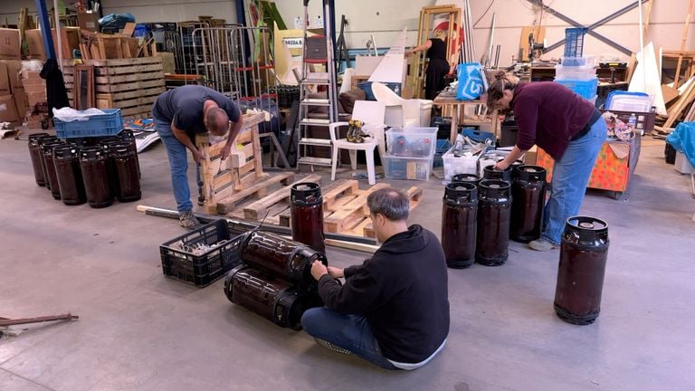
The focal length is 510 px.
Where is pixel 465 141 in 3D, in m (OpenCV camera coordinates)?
(1.40, -0.64, 6.05)

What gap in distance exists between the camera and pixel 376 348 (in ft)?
8.11

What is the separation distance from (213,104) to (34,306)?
190 cm

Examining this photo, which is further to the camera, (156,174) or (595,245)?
(156,174)

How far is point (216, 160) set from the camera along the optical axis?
4812 millimetres

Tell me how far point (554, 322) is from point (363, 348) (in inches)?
47.7

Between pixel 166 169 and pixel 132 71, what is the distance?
11.9 ft

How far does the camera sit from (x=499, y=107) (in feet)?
12.1

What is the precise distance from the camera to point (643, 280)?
11.2 ft

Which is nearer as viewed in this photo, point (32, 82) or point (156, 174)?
point (156, 174)

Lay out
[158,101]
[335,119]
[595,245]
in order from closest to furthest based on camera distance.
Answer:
[595,245]
[158,101]
[335,119]

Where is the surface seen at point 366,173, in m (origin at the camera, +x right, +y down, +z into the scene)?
(0.23, -0.27, 6.21)

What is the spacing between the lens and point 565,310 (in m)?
2.95

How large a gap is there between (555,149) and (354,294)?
86.4 inches

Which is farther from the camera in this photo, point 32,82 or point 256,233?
point 32,82

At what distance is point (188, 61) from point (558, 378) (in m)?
11.3

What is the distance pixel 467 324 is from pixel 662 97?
7.03 metres

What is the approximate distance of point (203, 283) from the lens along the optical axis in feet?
11.5

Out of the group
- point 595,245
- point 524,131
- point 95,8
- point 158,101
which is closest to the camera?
point 595,245

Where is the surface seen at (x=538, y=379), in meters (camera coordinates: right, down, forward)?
(0.92, 0.89, 2.47)

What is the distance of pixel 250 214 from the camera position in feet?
15.1

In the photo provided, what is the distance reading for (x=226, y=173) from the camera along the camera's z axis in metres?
5.09

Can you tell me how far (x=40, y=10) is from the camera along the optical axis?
8227mm
